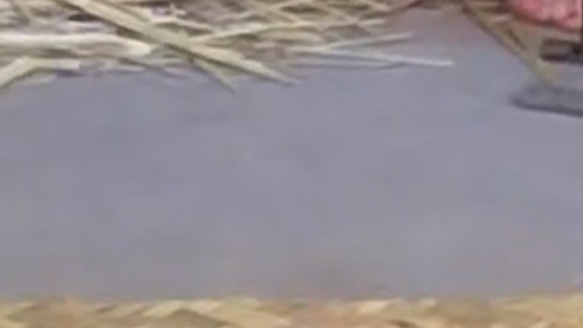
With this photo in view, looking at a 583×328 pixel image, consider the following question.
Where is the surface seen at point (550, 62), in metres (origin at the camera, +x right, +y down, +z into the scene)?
(0.289, -0.113, 1.532)

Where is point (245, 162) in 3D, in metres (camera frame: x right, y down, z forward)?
(-0.042, -0.001, 1.287)

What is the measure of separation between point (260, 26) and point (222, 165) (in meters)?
0.315

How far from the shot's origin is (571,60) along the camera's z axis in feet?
4.968

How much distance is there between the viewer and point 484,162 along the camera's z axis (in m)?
1.335

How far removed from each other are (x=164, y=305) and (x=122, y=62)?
618 millimetres

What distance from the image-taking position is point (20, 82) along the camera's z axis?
139.5 centimetres

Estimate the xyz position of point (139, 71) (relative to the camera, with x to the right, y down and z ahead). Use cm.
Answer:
(-16.2, -9.9, 147.7)

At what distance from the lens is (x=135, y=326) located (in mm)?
894

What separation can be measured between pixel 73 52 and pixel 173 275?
34.7 centimetres

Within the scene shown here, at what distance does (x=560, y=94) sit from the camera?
56.31 inches

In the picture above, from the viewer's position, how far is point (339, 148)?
1.327 metres

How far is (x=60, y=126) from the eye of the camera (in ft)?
4.332

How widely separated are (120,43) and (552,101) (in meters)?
0.468

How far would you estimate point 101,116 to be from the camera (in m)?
1.349

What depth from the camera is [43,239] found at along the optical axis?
4.064 feet
